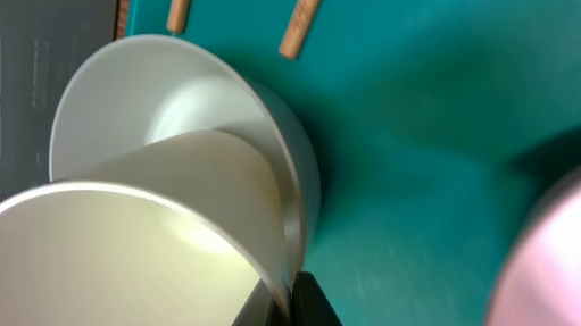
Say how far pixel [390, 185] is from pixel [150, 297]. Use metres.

0.096 m.

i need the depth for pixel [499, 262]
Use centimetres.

13.4 cm.

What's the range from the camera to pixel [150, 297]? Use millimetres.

124 mm.

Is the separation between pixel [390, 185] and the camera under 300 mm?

Yep.

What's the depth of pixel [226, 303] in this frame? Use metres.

0.133 m.

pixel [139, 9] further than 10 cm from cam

Yep.

